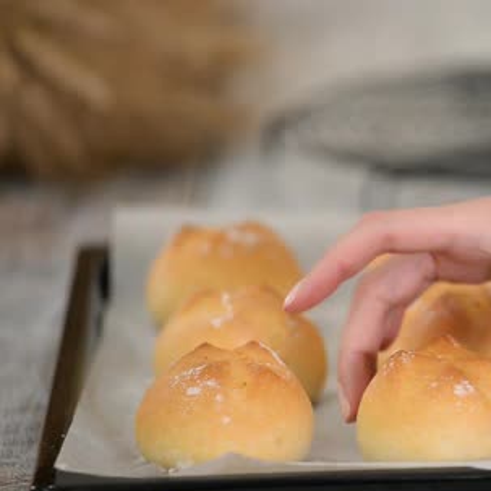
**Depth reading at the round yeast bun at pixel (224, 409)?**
0.87 metres

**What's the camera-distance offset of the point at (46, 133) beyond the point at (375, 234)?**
0.41 metres

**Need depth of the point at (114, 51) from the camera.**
1.30 metres

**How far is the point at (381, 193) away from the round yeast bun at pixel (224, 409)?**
0.44 metres

